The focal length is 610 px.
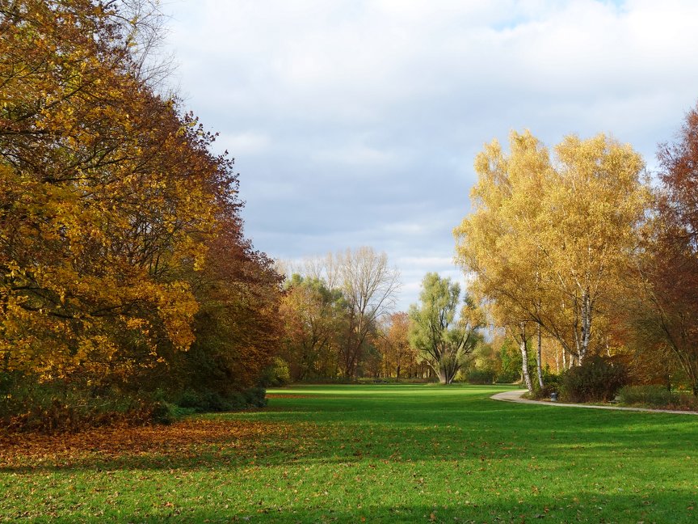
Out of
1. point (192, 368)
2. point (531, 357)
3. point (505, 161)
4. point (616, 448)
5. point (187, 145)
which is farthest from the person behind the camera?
point (531, 357)

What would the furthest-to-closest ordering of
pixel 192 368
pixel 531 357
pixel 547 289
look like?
pixel 531 357 → pixel 547 289 → pixel 192 368

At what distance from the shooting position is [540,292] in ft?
94.3

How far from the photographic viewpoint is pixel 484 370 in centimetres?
6903

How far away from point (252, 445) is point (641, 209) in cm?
2116

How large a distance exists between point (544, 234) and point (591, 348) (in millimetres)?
9555

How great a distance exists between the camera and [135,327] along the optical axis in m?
14.9

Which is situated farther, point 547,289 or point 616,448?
point 547,289

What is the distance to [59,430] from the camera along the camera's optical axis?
15595 millimetres

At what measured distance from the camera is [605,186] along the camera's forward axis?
2738 cm

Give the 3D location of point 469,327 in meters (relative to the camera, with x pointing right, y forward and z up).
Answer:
(13.26, 66.34, -7.22)

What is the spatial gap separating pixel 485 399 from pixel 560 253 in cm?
932

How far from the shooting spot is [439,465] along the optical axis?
436 inches

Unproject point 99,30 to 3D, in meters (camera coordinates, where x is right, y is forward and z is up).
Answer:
(-4.11, 10.59, 3.84)

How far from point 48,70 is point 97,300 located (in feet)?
15.0

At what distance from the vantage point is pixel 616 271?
2679 centimetres

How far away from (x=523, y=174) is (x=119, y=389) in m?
21.7

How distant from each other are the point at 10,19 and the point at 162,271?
1120cm

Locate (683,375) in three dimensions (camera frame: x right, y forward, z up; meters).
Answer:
(13.76, 24.15, -4.67)

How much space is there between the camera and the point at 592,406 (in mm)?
23527

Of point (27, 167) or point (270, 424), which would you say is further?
point (270, 424)

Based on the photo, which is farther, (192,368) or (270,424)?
(192,368)

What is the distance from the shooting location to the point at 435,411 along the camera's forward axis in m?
25.9
